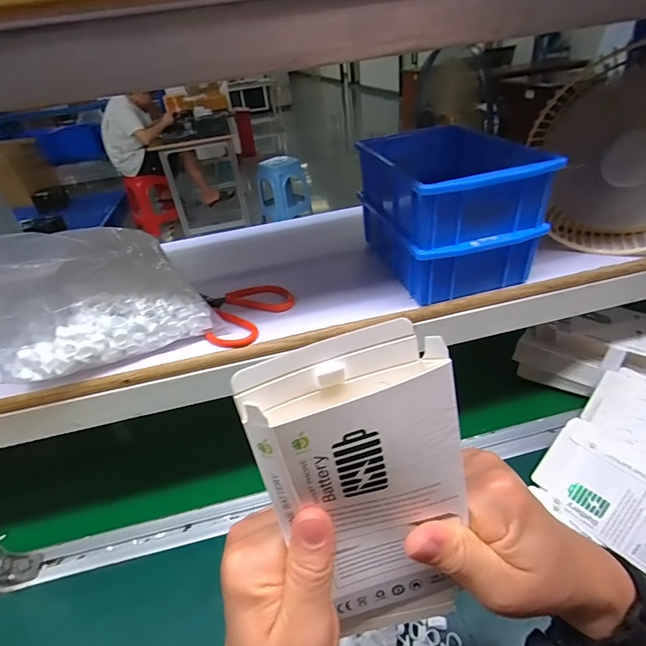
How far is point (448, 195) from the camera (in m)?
0.381
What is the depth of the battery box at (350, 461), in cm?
18.3
